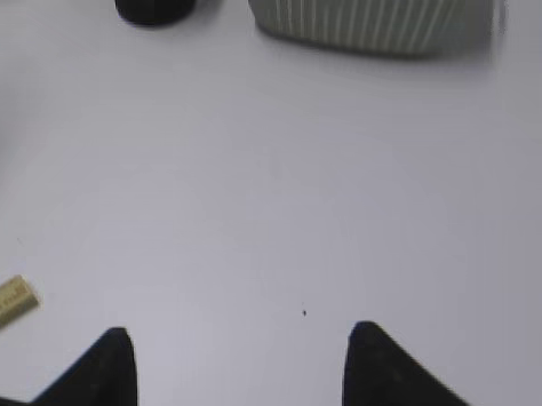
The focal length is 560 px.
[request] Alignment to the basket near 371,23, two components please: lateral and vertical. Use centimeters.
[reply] 10.7 cm to the right; 5.5 cm up
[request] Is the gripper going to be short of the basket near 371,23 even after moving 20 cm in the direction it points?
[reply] yep
